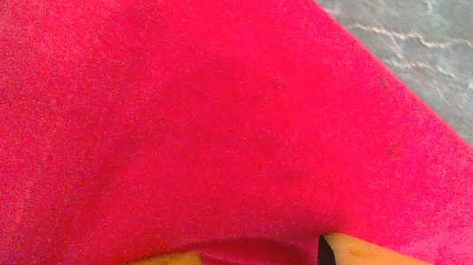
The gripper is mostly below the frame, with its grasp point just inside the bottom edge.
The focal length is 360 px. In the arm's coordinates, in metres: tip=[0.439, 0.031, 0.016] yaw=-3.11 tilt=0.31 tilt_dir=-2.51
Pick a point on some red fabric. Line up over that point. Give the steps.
Red fabric: pixel (166, 100)
Spot straight below the gripper: (254, 252)
Error right in the picture ≈ -0.019 m
Error up in the picture ≈ 0.042 m
Picture right, in the arm's axes = (cos(yaw), sin(yaw)) = (cos(-3.11), sin(-3.11)) = (-1.000, -0.032)
Picture up, in the arm's axes = (-sin(yaw), cos(yaw)) = (0.032, -1.000)
Move = error right × picture right + error up × picture up = -0.019 × (-1.000, -0.032) + 0.042 × (0.032, -1.000) = (0.020, -0.041) m
Goal = tip + move = (0.439, 0.031) + (0.020, -0.041) = (0.459, -0.010) m
Length of the move = √(0.020² + (-0.041)²) = 0.046 m
Lined up before moving (within 0.02 m)? 0.046 ≥ 0.02, so no
